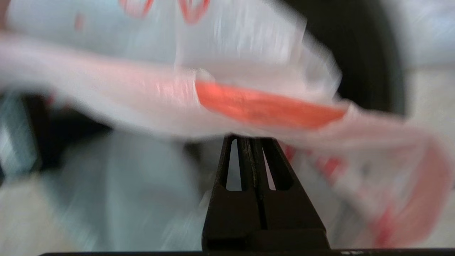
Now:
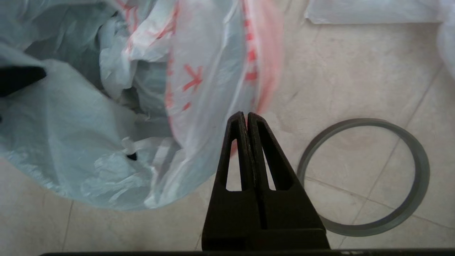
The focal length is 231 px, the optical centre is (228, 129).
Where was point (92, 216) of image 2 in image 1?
out of view
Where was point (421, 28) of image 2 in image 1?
out of view
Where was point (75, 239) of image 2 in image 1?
out of view
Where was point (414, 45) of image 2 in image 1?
out of view
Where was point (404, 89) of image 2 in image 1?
out of view
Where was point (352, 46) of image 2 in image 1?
[419, 92]
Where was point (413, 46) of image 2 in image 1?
out of view
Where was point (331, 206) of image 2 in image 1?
out of view
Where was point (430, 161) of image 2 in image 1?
out of view
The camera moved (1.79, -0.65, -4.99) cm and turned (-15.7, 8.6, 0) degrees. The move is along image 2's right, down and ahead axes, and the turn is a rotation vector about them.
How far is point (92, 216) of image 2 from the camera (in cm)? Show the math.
Same point in image 1: out of view, so can't triangulate
Depth ≈ 53.7 cm
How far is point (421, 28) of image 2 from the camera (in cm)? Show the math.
Same point in image 1: out of view, so can't triangulate
Depth ≈ 40.3 cm
